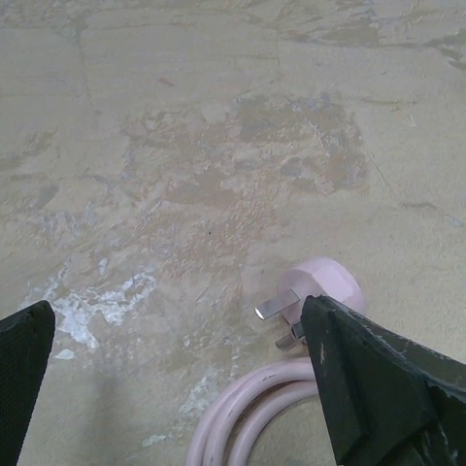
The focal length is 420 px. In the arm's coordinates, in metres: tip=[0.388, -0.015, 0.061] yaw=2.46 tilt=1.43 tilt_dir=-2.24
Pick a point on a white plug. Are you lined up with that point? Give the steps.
White plug: pixel (319, 277)
Going straight down, the gripper lands at: (195, 348)
Offset right in the picture ≈ 0.054 m
Offset up in the picture ≈ 0.022 m
Picture right, in the arm's axes = (cos(yaw), sin(yaw)) = (cos(2.46), sin(2.46)) = (-0.777, 0.630)
Picture up, in the arm's axes = (-sin(yaw), cos(yaw)) = (-0.630, -0.777)
Move = offset right × picture right + offset up × picture up = 0.054 × (-0.777, 0.630) + 0.022 × (-0.630, -0.777) = (-0.056, 0.017) m
Goal = tip + move = (0.388, -0.015) + (-0.056, 0.017) = (0.332, 0.002) m
Length of the move = √((-0.056)² + 0.017²) = 0.059 m
Lined up (within 0.02 m)? 0.059 ≥ 0.02, so no
